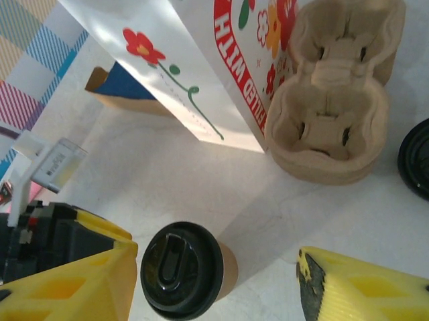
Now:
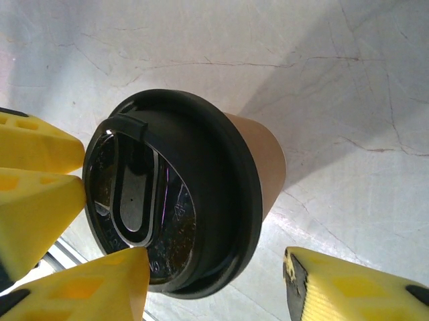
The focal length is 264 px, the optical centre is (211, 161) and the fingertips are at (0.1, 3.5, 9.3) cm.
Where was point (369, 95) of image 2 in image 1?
[287, 235]
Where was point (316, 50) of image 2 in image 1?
[263, 211]
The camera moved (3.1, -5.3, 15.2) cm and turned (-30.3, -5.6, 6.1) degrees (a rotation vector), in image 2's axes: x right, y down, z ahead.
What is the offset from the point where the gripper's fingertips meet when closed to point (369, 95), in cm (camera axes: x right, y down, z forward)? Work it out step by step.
Same point in image 1: (287, 235)
Lens distortion: small
Corrected for the turn = (287, 235) rotated by (30.3, 5.6, -6.1) degrees = (317, 82)
Disparity in x = 317 − 369 = -52 px
Pixels from centre = 317 − 211 = 106 px
Depth = (focal length × move right − pixels from centre × move ahead) ÷ disparity = (264 × 3.1 − 106 × 15.2) ÷ (-52) = (818.4 − 1611.2) ÷ (-52) = -792.8 ÷ (-52) = 15.2 cm
Right of the camera = (x − centre x) × depth ÷ focal length = (369 − 211) × 15.2 ÷ 264 = 9.1 cm
Down from the camera = (y − centre y) × depth ÷ focal length = (95 − 161) × 15.2 ÷ 264 = -3.8 cm
From the fingertips = (right, down, depth) − fingertips = (9.1, -3.8, 15.2) − (0.1, 3.5, 9.3) = (9.0, -7.3, 5.9) cm
Between the fingers? no
